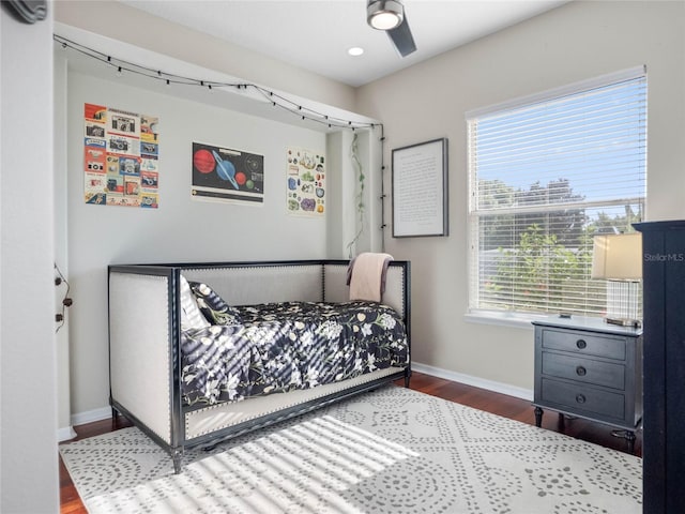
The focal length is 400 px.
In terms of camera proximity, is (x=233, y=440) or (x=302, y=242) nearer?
(x=233, y=440)

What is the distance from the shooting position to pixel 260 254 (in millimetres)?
3516

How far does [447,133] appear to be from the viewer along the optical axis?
11.1 ft

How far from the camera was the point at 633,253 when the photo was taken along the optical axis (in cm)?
215

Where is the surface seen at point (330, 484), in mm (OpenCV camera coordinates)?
(-56, 1031, 1832)

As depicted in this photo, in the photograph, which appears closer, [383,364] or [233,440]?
[233,440]

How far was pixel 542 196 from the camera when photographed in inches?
114

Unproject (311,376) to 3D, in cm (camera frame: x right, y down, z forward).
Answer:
(-18, 72, 245)

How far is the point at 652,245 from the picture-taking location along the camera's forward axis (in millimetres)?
1050

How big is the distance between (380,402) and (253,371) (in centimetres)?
107

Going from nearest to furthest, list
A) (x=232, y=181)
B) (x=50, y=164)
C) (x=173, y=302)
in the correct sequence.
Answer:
1. (x=50, y=164)
2. (x=173, y=302)
3. (x=232, y=181)

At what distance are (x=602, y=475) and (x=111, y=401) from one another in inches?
109

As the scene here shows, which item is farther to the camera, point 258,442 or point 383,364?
point 383,364

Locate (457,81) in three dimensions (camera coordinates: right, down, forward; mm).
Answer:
(947, -1440, 3326)

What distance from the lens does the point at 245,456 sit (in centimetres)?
208

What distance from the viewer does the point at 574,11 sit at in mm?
2688

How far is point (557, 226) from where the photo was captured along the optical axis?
2814 millimetres

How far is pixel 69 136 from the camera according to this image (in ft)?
8.15

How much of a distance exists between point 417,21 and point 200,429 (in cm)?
301

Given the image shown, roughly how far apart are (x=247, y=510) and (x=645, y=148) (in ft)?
9.43

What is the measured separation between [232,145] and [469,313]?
2.36 m

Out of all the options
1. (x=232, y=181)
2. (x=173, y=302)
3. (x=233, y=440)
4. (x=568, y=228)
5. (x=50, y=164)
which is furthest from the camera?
(x=232, y=181)

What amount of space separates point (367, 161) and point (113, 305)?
2496 millimetres
